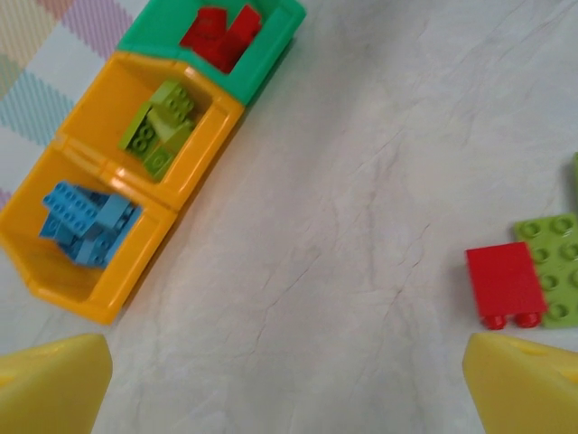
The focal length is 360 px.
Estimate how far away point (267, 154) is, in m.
0.344
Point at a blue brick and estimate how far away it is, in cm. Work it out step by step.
Location: (69, 205)
Edges: (61, 220), (82, 195)
Size in pixels = √((82 − 61)² + (220 − 195)²) = 33 px
Actual size ≈ 3.0 cm
Distance = focal length × actual size ÷ size in pixels = 360 × 3.0 ÷ 33 = 32.7 cm
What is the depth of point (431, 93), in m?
0.290
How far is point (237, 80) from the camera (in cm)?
33.8
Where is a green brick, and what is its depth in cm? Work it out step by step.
Location: (551, 237)
Edges: (544, 218), (563, 326)
Size in pixels = √((563 − 544)² + (326 − 218)²) = 110 px
Actual size ≈ 6.2 cm
Distance = focal length × actual size ÷ size in pixels = 360 × 6.2 ÷ 110 = 20.3 cm
